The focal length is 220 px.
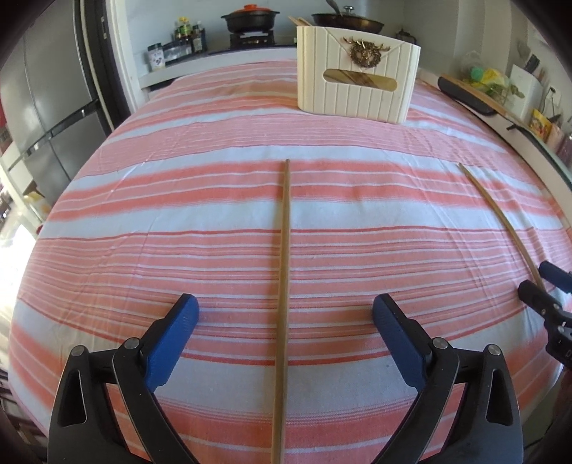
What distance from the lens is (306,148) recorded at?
0.204 meters

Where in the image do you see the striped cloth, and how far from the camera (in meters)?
(215, 200), 0.161 meters

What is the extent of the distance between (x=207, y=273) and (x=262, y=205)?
0.062 meters

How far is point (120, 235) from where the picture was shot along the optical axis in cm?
14.3

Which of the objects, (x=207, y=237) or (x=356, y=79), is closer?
(x=207, y=237)

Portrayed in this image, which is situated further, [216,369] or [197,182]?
[197,182]

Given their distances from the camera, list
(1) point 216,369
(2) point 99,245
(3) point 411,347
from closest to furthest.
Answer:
(3) point 411,347 → (1) point 216,369 → (2) point 99,245

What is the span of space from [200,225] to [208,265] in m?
0.034

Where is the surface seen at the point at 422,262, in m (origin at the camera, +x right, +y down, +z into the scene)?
(0.091, 0.017, 0.124)

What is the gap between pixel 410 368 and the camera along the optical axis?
62mm

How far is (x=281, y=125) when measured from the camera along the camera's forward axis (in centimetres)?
23.6

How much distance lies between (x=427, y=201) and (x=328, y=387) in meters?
0.162

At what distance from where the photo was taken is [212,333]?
10.2 cm

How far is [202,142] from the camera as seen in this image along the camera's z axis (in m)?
0.219

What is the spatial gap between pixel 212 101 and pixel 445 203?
360 mm

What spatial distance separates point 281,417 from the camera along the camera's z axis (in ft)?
0.249

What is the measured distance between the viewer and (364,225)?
0.474 feet

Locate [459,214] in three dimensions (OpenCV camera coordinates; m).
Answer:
(0.155, -0.019, 0.150)
